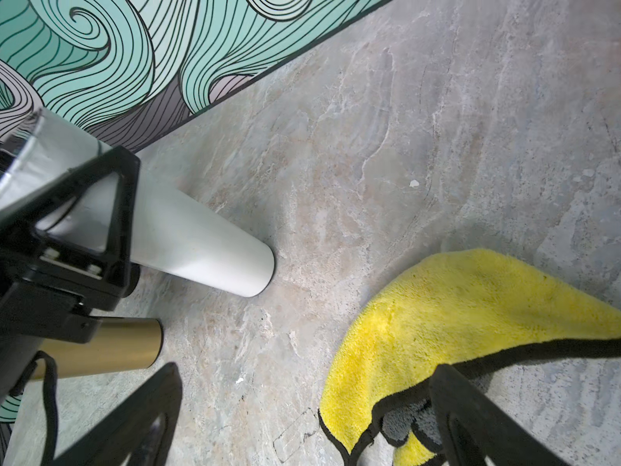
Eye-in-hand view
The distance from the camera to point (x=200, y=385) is 31.7 centimeters.
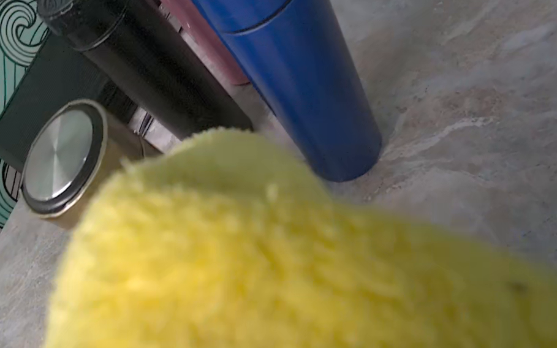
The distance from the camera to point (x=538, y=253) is 31.2 centimeters.
